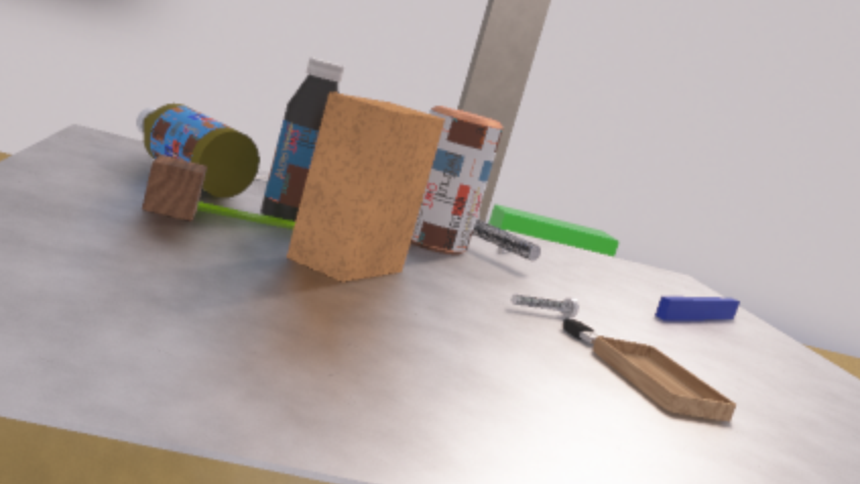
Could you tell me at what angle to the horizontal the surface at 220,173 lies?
About 90°
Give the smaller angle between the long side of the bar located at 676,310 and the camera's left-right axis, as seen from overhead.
About 45°
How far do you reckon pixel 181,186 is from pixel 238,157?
About 121 millimeters
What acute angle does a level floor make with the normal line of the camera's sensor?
About 11°
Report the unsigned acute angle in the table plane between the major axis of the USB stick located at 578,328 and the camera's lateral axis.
About 60°
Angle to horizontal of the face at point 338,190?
About 90°
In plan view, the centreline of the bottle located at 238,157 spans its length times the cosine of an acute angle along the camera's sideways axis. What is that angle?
About 48°
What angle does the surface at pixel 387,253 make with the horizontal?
About 90°
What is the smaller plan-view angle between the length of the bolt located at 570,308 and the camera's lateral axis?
About 27°
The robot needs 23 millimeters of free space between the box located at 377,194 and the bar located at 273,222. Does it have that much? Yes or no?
Yes
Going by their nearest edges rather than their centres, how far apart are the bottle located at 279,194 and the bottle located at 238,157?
About 20 millimeters
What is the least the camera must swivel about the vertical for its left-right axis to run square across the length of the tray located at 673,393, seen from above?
About 22°
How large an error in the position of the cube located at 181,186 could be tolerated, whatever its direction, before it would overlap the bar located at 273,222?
About 6 millimeters
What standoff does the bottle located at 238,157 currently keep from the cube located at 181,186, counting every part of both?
About 59 millimeters
